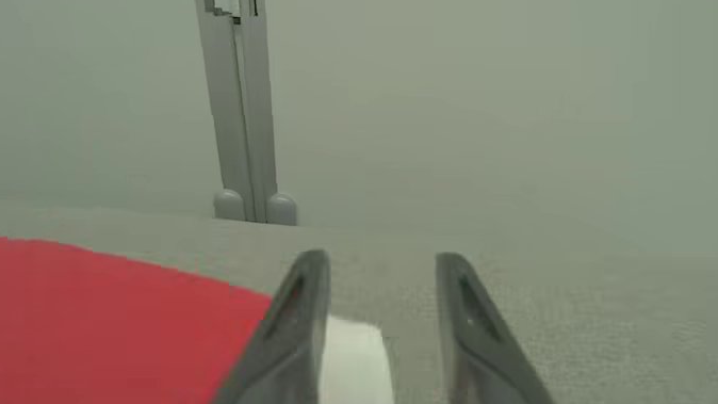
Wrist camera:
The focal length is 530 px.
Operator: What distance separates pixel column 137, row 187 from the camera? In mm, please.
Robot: About 723 mm.
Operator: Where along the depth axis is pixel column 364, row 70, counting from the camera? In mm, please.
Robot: Its depth is about 614 mm.
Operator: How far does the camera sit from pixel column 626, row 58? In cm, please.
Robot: The camera is 57.0 cm from pixel column 626, row 58.
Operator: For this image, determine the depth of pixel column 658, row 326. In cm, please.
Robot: Roughly 31.1 cm from the viewpoint.
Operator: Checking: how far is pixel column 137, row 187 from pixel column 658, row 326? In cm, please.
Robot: Roughly 64.1 cm.
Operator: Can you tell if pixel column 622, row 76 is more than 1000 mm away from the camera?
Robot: No.
